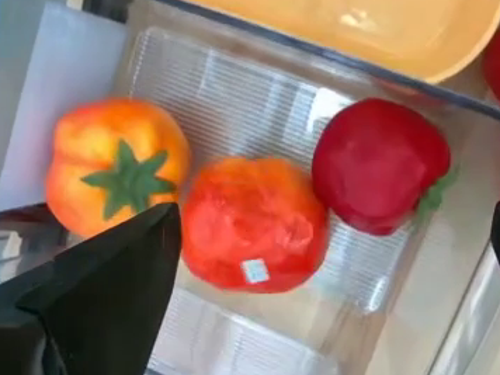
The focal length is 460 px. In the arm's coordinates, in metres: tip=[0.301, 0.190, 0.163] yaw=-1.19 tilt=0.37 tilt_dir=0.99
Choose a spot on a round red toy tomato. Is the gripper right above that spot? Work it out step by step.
Round red toy tomato: at (382, 149)
Going straight down, the gripper lands at: (366, 179)
Gap right in the picture ≈ 0.007 m
Gap up in the picture ≈ 0.014 m
Picture right, in the arm's axes = (cos(yaw), sin(yaw)) = (cos(-1.19), sin(-1.19)) = (0.372, -0.928)
Picture up, in the arm's axes = (-sin(yaw), cos(yaw)) = (0.928, 0.372)
Move = gap right * picture right + gap up * picture up = 0.007 * (0.372, -0.928) + 0.014 * (0.928, 0.372) = (0.016, -0.001) m
Goal = tip + move = (0.301, 0.190) + (0.016, -0.001) = (0.317, 0.189) m
Distance to move = sqrt(0.016^2 + (-0.001)^2) = 0.016 m
Lined up (within 0.02 m)? 0.016 < 0.02, so yes
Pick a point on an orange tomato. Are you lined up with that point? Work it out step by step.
Orange tomato: at (120, 163)
Going straight down, the gripper lands at: (366, 179)
Gap right in the picture ≈ -0.123 m
Gap up in the picture ≈ 0.005 m
Picture right, in the arm's axes = (cos(yaw), sin(yaw)) = (cos(-1.19), sin(-1.19)) = (0.372, -0.928)
Picture up, in the arm's axes = (-sin(yaw), cos(yaw)) = (0.928, 0.372)
Move = gap right * picture right + gap up * picture up = -0.123 * (0.372, -0.928) + 0.005 * (0.928, 0.372) = (-0.041, 0.116) m
Goal = tip + move = (0.301, 0.190) + (-0.041, 0.116) = (0.260, 0.306) m
Distance to move = sqrt((-0.041)^2 + 0.116^2) = 0.123 m
Lined up (within 0.02 m)? 0.123 >= 0.02, so no
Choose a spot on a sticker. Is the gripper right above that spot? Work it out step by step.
Sticker: at (254, 268)
Going straight down, the gripper lands at: (366, 179)
Gap right in the picture ≈ -0.054 m
Gap up in the picture ≈ -0.046 m
Picture right, in the arm's axes = (cos(yaw), sin(yaw)) = (cos(-1.19), sin(-1.19)) = (0.372, -0.928)
Picture up, in the arm's axes = (-sin(yaw), cos(yaw)) = (0.928, 0.372)
Move = gap right * picture right + gap up * picture up = -0.054 * (0.372, -0.928) + (-0.046) * (0.928, 0.372) = (-0.063, 0.033) m
Goal = tip + move = (0.301, 0.190) + (-0.063, 0.033) = (0.238, 0.223) m
Distance to move = sqrt((-0.063)^2 + 0.033^2) = 0.071 m
Lined up (within 0.02 m)? 0.071 >= 0.02, so no
